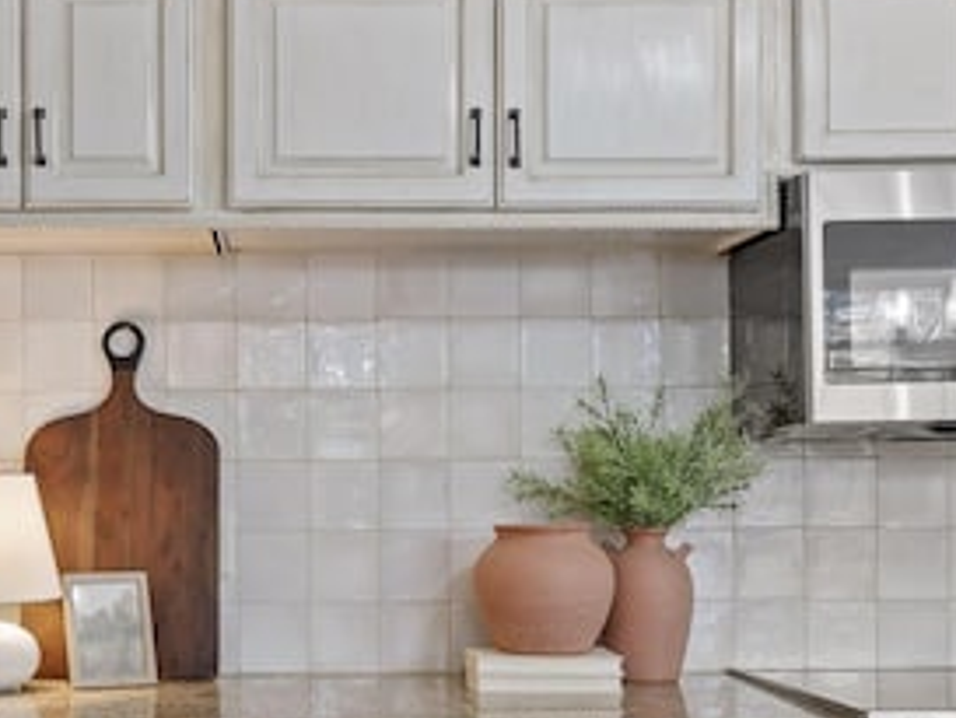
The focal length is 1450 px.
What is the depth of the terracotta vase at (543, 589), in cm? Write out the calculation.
Endpoints: (472, 589), (615, 589)
True span: about 23.8 cm
Span in pixels = 615 - 472 = 143 px
Distance = focal length * true span / span in pixels = 1450 * 23.8 / 143 = 241.3 cm
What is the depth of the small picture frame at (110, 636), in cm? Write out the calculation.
Endpoints: (110, 571), (110, 688)
True span: about 20.9 cm
Span in pixels = 688 - 571 = 117 px
Distance = focal length * true span / span in pixels = 1450 * 20.9 / 117 = 259.0 cm
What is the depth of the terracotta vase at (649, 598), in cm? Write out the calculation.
Endpoints: (656, 530), (645, 686)
True span: about 27.6 cm
Span in pixels = sqrt((656 - 645)^2 + (686 - 530)^2) = 156 px
Distance = focal length * true span / span in pixels = 1450 * 27.6 / 156 = 256.5 cm
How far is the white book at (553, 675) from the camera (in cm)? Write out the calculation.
Endpoints: (465, 672), (622, 672)
True span: about 25.7 cm
Span in pixels = 622 - 465 = 157 px
Distance = focal length * true span / span in pixels = 1450 * 25.7 / 157 = 237.4 cm
